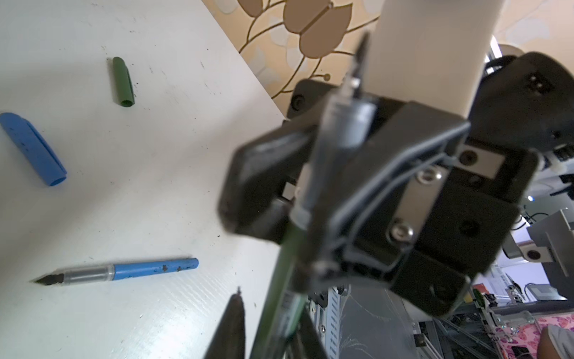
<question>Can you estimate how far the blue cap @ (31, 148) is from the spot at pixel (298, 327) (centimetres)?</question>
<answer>22.5 centimeters.</answer>
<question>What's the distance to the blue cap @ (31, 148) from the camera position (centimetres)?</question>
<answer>16.2 centimeters.</answer>
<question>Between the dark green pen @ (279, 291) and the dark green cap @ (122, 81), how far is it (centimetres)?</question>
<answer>29.0 centimeters.</answer>
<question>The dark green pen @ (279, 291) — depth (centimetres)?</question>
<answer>6.6 centimeters.</answer>
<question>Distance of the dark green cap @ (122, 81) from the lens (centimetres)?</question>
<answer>24.8 centimeters.</answer>
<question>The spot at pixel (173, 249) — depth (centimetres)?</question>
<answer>23.3 centimeters.</answer>
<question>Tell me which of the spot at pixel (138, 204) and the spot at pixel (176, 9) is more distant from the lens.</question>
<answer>The spot at pixel (176, 9).</answer>
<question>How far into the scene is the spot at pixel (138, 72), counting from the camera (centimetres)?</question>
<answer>28.3 centimeters.</answer>
